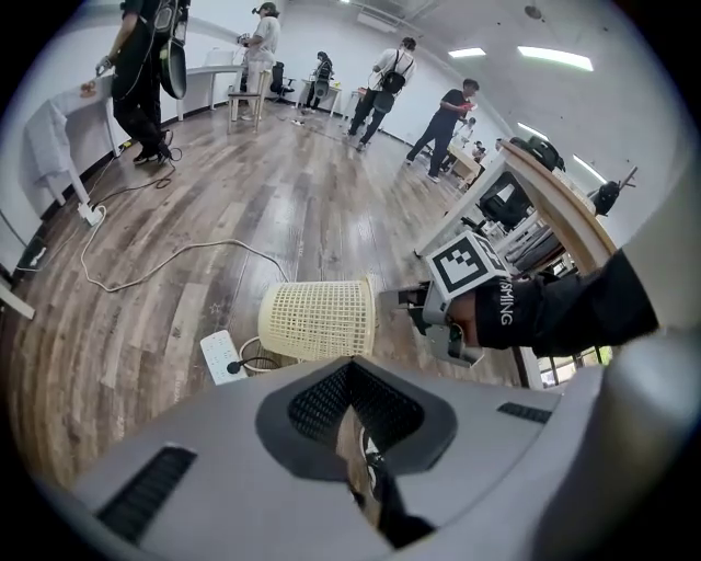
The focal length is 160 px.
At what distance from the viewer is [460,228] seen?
164.5 centimetres

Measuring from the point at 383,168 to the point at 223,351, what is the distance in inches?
87.62

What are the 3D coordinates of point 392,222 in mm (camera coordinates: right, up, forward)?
(291, 377, 1089)

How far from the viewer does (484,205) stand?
1218 mm

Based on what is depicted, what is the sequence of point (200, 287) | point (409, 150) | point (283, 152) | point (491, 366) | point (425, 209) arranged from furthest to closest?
1. point (409, 150)
2. point (425, 209)
3. point (283, 152)
4. point (491, 366)
5. point (200, 287)

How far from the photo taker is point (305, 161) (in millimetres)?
1182

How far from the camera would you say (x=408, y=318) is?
2.286 ft

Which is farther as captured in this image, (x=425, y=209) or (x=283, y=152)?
(x=425, y=209)

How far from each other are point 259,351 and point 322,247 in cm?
49.7

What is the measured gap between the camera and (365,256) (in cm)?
80.9

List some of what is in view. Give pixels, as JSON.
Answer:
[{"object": "basket", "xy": [320, 320]}, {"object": "long white cable", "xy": [165, 261]}]

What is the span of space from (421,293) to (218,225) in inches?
32.32

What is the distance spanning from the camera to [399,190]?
1.52 metres

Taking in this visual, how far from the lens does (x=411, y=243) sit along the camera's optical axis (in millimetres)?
1034

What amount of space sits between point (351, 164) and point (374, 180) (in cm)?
30.0

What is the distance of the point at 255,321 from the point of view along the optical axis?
1.585 ft

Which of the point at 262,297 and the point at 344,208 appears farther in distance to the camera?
the point at 344,208

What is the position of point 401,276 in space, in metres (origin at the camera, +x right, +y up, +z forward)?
(0.263, 0.004, 0.830)
